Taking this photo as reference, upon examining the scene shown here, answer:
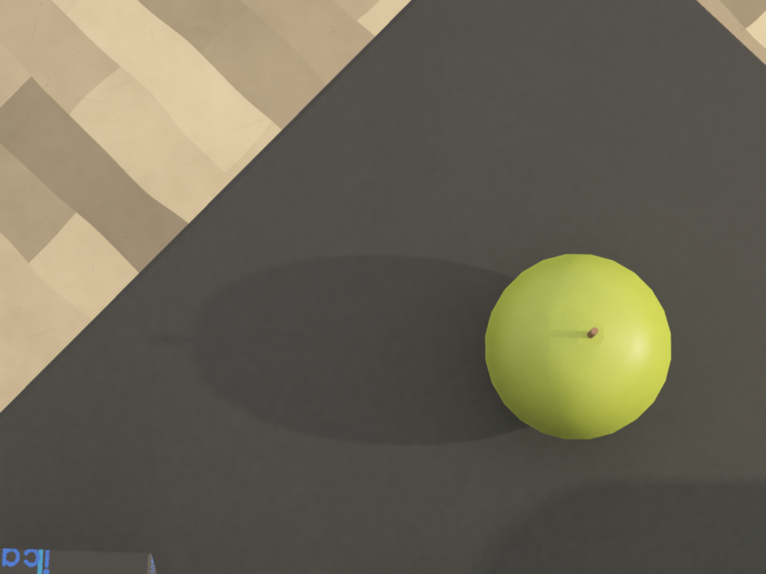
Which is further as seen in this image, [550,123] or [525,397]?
[550,123]

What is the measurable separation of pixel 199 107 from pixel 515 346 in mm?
891

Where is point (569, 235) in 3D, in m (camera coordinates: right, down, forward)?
(0.069, -0.019, 0.981)

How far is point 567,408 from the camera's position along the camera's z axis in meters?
0.920

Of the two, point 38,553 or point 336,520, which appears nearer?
point 38,553

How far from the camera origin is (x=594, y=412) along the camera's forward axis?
920mm

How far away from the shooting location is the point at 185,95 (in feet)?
5.857

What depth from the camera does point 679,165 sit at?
98.8cm

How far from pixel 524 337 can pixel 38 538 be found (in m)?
0.190

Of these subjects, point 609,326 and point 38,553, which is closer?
point 38,553

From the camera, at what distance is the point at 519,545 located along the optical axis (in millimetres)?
962

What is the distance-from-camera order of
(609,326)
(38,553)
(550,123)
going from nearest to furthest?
(38,553) < (609,326) < (550,123)

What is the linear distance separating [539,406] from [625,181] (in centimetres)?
10.9

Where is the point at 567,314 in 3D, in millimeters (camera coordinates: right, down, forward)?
(64, 9, 916)

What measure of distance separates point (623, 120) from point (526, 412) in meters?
0.128

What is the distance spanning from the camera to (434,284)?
97.5 cm

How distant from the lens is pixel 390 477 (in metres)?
0.963

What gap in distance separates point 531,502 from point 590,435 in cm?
4.5

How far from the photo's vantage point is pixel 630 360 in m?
0.917

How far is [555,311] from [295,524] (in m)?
0.127

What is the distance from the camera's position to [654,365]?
0.924 meters

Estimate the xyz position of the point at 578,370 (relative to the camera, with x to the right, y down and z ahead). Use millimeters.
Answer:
(67, 29, 914)

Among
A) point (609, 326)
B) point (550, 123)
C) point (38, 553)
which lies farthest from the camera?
point (550, 123)
